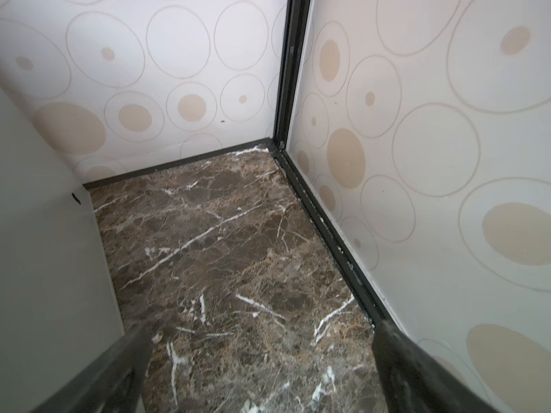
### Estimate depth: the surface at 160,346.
around 31.9 cm

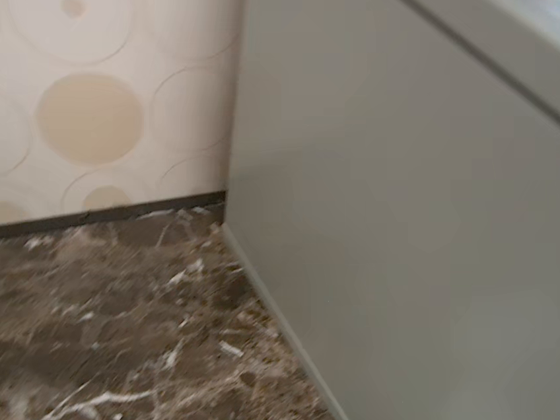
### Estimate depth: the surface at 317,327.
around 39.4 cm

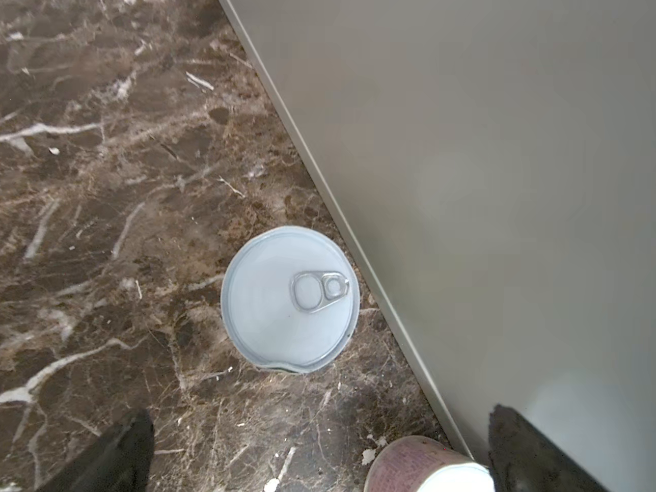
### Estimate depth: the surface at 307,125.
around 25.4 cm

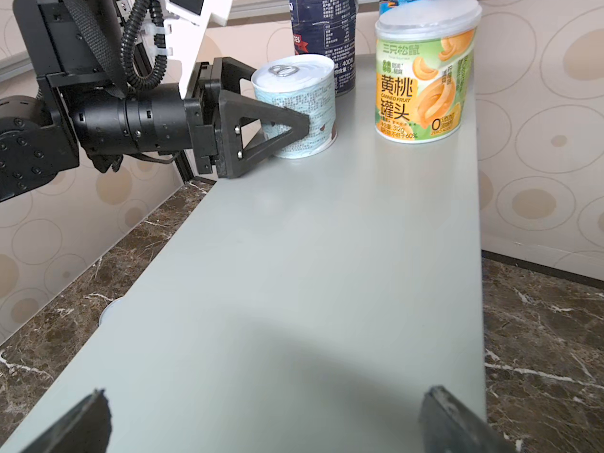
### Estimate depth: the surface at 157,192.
around 95.6 cm

